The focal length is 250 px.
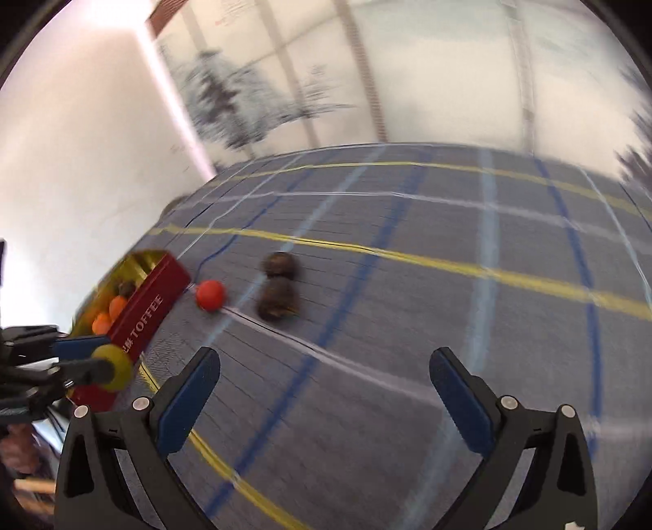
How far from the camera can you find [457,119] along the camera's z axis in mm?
567

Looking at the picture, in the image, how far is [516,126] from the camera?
0.468m

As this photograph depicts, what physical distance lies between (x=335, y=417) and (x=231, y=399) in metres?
0.080

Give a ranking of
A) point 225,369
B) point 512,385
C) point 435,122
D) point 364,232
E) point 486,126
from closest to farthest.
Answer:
point 512,385 → point 225,369 → point 364,232 → point 486,126 → point 435,122

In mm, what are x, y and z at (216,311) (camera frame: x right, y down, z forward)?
(-110, 35, 236)

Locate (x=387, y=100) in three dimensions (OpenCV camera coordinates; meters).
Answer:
(0.202, -0.563, 0.642)

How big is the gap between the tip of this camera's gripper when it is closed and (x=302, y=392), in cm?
5.0

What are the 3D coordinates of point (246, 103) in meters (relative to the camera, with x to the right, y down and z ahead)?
(-0.434, -0.957, 1.100)

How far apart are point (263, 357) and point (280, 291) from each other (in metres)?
0.053

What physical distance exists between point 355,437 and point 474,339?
0.322ft

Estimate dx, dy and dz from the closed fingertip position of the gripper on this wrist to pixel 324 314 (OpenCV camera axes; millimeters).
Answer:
(-2, -7, 67)

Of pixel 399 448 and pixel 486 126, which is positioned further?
pixel 486 126

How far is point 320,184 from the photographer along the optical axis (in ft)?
1.266

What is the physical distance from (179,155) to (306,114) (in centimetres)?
113.1

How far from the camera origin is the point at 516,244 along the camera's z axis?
0.184 meters

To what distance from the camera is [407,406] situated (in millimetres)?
128

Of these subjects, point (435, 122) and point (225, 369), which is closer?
point (225, 369)

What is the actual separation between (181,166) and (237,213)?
1646 millimetres

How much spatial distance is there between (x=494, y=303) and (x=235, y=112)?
1.557 meters

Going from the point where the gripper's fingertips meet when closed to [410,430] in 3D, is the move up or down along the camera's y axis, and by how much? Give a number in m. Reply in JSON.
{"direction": "down", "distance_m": 0.050}

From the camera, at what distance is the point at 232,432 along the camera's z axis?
0.142m

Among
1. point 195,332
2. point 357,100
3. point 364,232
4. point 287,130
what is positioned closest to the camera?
point 195,332

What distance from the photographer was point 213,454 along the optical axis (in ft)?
0.428

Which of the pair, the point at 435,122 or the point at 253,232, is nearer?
the point at 253,232

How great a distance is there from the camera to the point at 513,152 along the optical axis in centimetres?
31.8

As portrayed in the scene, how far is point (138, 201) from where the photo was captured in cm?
134.5

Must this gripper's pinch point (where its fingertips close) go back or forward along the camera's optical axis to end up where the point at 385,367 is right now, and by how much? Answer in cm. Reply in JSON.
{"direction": "forward", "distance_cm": 2.2}
